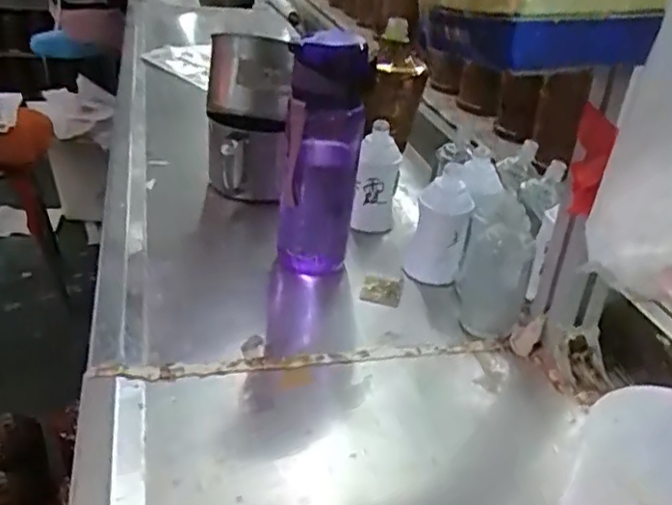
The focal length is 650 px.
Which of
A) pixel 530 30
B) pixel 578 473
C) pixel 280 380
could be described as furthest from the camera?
pixel 280 380

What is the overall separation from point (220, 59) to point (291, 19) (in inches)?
33.54

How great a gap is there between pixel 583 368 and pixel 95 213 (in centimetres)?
150.3

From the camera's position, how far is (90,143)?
152.8cm

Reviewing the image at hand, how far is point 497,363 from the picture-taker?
55.1 centimetres

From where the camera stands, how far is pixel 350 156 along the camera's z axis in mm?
582

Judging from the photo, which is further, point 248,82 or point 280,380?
point 248,82

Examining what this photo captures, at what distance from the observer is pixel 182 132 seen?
91.1 cm

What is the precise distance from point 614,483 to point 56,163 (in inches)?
62.47

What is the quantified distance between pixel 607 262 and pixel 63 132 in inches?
58.62

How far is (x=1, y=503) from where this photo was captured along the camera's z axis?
881 mm

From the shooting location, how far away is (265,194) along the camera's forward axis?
0.730 metres

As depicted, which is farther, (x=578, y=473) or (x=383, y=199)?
(x=383, y=199)

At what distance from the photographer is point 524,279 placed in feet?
1.859

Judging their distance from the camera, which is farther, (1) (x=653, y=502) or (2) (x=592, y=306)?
(2) (x=592, y=306)

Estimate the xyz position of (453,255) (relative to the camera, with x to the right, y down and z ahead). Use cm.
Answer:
(11.6, 0.3, 63.4)

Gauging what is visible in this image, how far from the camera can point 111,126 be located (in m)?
1.503

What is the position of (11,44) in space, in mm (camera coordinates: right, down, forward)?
(-945, -604, 1882)

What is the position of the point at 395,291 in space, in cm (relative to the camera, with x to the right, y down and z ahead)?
(5.7, 3.8, 62.5)

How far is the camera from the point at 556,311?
0.541 m

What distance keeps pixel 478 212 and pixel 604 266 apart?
0.836 feet

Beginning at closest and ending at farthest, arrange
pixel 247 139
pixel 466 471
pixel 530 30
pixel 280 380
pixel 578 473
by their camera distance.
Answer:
pixel 530 30 < pixel 578 473 < pixel 280 380 < pixel 466 471 < pixel 247 139

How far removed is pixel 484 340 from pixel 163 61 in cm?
81.2
